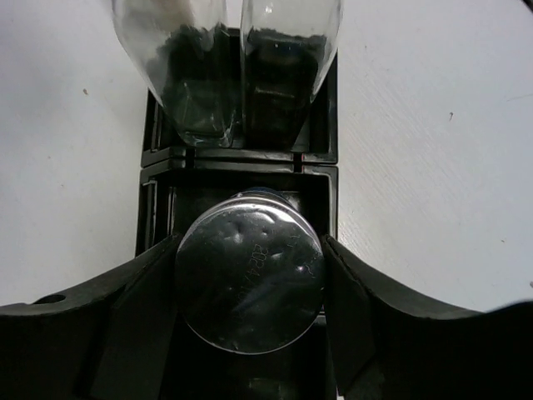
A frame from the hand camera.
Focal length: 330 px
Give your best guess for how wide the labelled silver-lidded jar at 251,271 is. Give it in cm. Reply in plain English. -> That'd be about 5.8 cm.
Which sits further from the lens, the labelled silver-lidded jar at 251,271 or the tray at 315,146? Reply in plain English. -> The tray.
